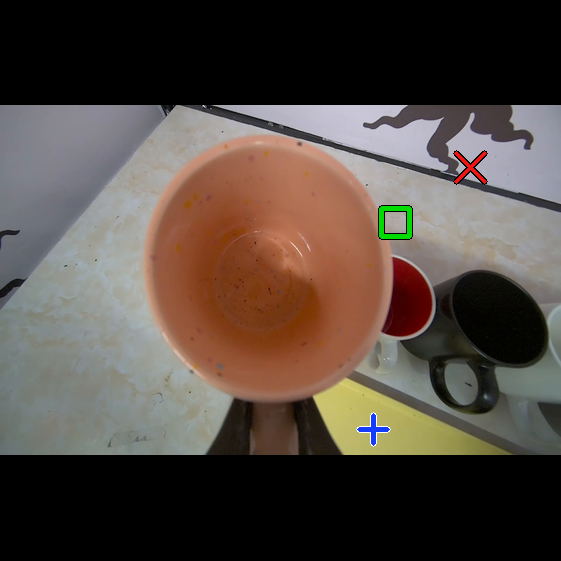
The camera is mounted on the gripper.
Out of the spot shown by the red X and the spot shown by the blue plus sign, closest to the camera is the spot shown by the blue plus sign.
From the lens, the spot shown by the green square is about 13 in away.
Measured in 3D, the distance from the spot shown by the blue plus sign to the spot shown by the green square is 11 in.
